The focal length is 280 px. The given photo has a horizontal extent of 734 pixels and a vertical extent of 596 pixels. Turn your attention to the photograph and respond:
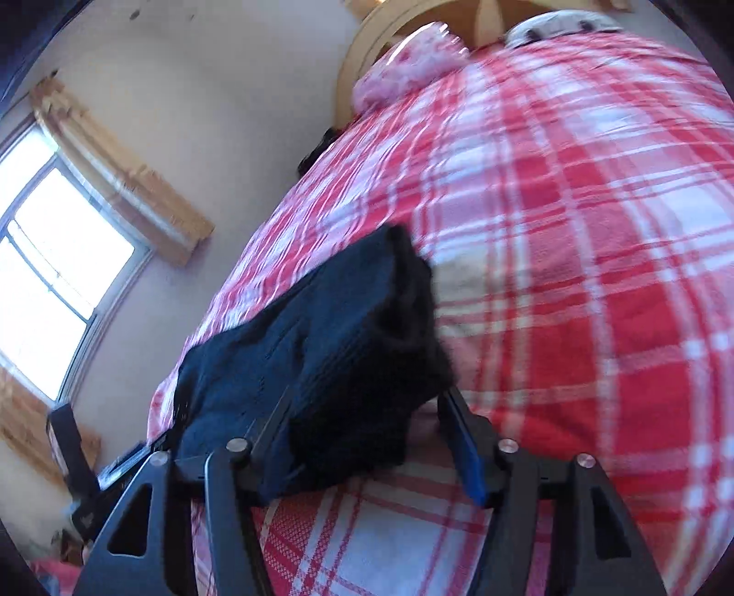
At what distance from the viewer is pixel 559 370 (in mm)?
94

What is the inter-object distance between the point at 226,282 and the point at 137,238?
43.00 inches

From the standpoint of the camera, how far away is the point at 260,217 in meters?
1.59

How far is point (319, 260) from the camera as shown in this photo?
0.976 ft

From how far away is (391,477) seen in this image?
0.11 m

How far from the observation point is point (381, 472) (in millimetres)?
117

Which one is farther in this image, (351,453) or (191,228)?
(191,228)

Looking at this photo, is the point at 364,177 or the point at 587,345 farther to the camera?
the point at 364,177

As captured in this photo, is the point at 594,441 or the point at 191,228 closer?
the point at 594,441

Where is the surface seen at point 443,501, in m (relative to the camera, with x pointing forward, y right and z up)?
(0.093, 0.030, -0.075)

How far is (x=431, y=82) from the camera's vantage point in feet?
2.48

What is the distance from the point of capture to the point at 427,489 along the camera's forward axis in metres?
0.10

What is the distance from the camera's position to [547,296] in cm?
11.7

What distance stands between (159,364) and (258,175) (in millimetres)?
1312

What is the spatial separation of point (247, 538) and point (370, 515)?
3.15 inches

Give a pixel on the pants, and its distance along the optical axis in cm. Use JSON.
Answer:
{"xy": [330, 344], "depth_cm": 10.7}

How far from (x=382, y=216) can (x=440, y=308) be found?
14.6cm

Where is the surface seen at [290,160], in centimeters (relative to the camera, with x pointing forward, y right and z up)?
(179.9, -58.4, 114.1)
